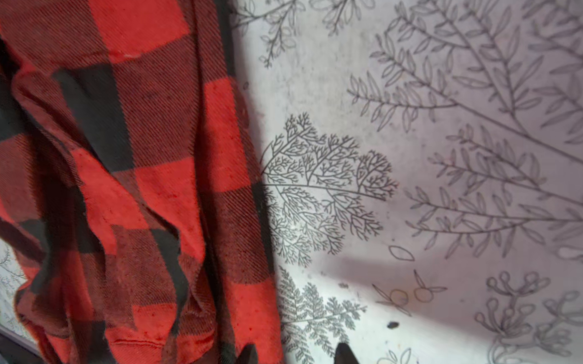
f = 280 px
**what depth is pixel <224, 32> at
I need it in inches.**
about 4.1 inches

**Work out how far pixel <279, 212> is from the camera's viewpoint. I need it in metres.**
about 0.120 metres

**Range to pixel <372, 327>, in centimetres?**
about 11.4 centimetres

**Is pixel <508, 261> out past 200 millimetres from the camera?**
no

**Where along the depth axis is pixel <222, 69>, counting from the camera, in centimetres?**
about 10.4 centimetres

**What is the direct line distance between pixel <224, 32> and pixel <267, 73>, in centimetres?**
about 1.9 centimetres

